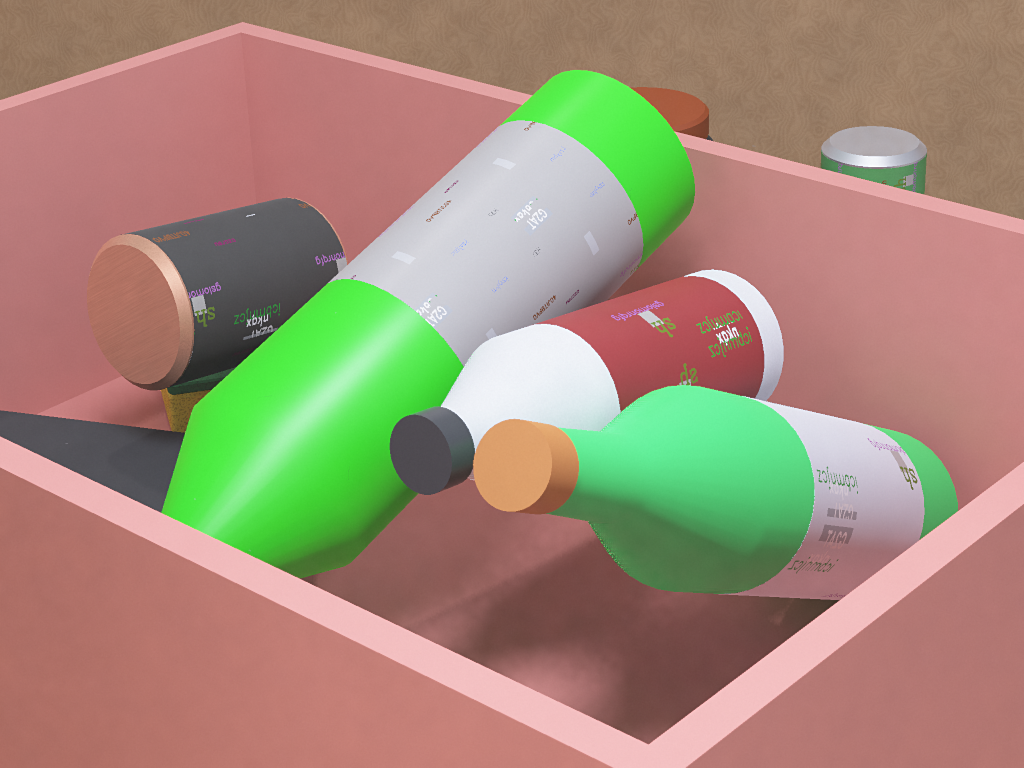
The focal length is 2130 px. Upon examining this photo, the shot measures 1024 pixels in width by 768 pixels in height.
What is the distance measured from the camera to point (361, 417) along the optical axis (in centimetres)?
82.1

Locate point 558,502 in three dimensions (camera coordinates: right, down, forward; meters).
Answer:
(0.015, 0.038, 0.689)

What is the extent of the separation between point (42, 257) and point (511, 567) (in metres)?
0.312

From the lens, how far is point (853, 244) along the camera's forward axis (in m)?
0.933

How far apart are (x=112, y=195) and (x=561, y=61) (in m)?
0.439

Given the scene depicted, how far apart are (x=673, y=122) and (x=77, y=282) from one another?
1.064 ft

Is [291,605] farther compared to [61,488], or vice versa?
[61,488]

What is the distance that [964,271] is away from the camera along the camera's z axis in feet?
2.949

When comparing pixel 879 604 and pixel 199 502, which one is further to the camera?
pixel 199 502

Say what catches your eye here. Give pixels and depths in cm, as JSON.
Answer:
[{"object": "can", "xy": [207, 288], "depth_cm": 97.0}]

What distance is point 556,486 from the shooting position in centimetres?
68.2

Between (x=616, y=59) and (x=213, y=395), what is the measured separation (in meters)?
0.688

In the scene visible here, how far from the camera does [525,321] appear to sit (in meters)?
0.871

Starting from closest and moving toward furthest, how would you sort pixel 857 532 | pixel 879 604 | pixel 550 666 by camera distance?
pixel 879 604
pixel 857 532
pixel 550 666

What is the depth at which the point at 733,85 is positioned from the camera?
1435 mm

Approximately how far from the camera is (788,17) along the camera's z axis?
1403 millimetres

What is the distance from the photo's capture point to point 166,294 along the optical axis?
964 mm

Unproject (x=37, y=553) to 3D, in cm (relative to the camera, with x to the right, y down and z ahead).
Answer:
(-16.1, 5.8, 72.3)
